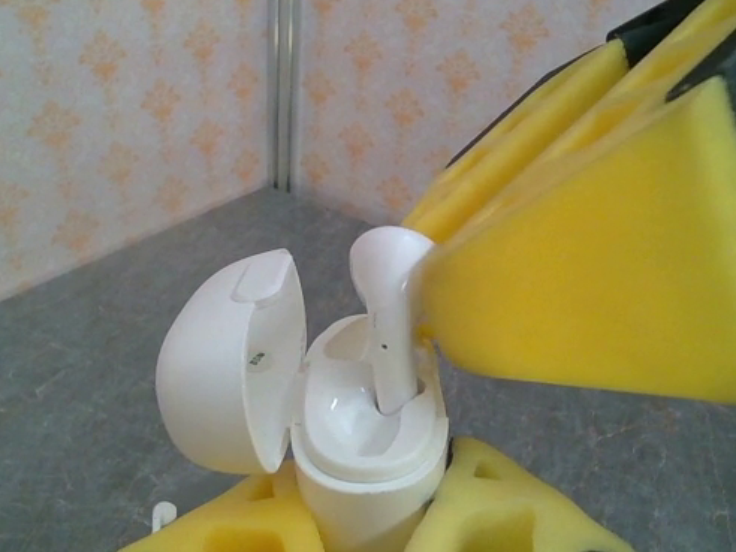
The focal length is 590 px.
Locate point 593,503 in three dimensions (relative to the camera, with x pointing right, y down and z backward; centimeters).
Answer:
(17.6, 17.8, -46.1)

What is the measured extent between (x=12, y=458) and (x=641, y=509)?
1.599 ft

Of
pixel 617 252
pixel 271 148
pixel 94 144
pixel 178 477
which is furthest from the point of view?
pixel 271 148

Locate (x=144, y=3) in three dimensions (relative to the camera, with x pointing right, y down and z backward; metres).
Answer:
(-0.251, -0.305, -0.648)

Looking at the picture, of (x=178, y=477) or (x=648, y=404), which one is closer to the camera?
(x=178, y=477)

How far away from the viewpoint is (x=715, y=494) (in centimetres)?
48.0

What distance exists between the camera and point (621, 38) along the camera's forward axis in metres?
0.109

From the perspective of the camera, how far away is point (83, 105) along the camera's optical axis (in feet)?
2.067

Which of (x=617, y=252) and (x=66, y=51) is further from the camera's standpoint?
(x=66, y=51)

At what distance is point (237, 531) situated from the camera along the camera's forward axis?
6.8cm

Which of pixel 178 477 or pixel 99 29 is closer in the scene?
pixel 178 477

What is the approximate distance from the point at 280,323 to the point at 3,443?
0.477 meters

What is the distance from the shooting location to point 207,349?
70 millimetres

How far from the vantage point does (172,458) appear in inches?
18.13

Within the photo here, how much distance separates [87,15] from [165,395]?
656 mm

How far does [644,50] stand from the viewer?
4.16 inches

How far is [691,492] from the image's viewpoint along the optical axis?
1.568ft

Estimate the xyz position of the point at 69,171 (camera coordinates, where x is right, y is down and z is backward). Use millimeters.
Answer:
(-331, -116, -643)

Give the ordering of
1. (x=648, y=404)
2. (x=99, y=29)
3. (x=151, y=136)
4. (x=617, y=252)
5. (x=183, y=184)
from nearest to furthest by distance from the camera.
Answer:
1. (x=617, y=252)
2. (x=648, y=404)
3. (x=99, y=29)
4. (x=151, y=136)
5. (x=183, y=184)

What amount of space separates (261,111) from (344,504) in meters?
0.859

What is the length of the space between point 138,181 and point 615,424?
60.2cm

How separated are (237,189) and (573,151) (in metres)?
0.848

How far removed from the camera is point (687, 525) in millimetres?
451
